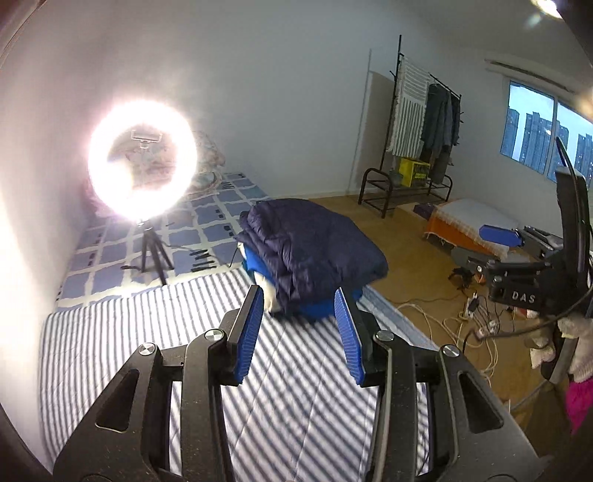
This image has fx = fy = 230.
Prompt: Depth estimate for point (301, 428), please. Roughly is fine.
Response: around 29 cm

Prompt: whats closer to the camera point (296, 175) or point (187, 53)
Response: point (187, 53)

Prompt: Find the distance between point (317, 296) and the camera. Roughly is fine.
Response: around 46 cm

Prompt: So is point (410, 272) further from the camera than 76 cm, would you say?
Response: yes

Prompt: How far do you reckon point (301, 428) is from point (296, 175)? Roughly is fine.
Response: around 180 cm

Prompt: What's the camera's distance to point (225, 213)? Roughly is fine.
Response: around 100 cm

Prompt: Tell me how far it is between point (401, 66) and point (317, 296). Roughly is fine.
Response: around 215 cm

